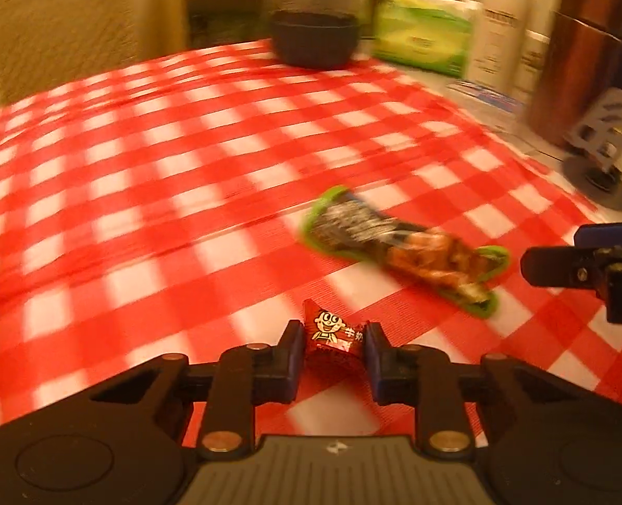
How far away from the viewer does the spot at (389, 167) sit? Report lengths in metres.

0.284 m.

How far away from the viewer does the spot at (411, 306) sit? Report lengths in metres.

0.196 m.

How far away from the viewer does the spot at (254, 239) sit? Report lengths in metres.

0.225 m.

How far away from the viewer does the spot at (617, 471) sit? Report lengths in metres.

0.040 m.

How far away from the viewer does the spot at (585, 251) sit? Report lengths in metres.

0.136 m.

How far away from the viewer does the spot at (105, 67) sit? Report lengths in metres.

0.870 m.

